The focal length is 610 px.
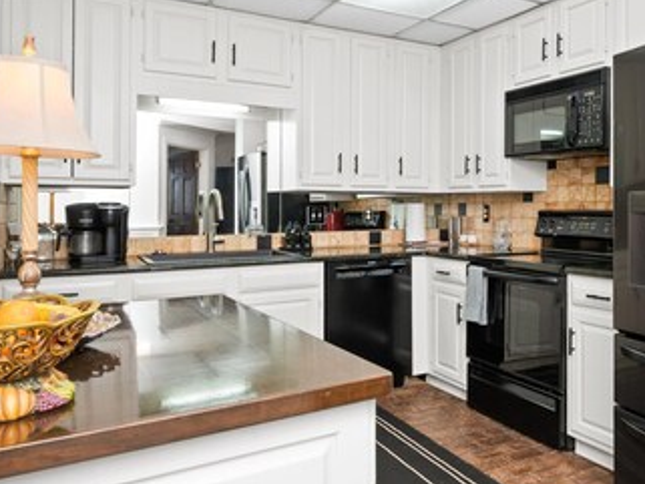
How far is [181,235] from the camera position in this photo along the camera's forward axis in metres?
4.16

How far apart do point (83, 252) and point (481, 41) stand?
8.97ft

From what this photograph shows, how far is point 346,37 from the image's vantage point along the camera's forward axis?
420 centimetres

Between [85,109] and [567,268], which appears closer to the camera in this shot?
[567,268]

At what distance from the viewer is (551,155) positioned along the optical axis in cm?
336

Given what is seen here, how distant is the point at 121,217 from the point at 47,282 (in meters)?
0.55

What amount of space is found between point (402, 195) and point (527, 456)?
7.74 ft

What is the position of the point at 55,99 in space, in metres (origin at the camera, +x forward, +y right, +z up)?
(1.37, -0.53, 0.29)

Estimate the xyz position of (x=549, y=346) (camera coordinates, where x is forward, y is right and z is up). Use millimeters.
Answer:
(2867, 1123, -517)

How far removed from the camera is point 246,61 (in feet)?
12.9

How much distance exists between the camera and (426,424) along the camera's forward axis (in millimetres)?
3319

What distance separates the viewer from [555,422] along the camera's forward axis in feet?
9.31

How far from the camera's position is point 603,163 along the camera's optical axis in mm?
3282

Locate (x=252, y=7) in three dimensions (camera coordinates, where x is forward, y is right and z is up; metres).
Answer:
(3.81, -0.39, 1.40)

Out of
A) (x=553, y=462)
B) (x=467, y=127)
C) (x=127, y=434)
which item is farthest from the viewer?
(x=467, y=127)

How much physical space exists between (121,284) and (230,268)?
56 cm

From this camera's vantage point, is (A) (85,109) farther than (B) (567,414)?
Yes

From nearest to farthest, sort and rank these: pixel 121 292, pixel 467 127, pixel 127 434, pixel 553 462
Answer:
1. pixel 127 434
2. pixel 553 462
3. pixel 121 292
4. pixel 467 127

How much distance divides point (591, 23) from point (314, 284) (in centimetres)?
216

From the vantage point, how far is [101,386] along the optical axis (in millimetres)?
1073

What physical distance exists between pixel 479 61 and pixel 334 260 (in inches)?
65.3

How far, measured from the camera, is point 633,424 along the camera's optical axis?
6.98 ft

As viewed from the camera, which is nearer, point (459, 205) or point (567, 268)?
point (567, 268)
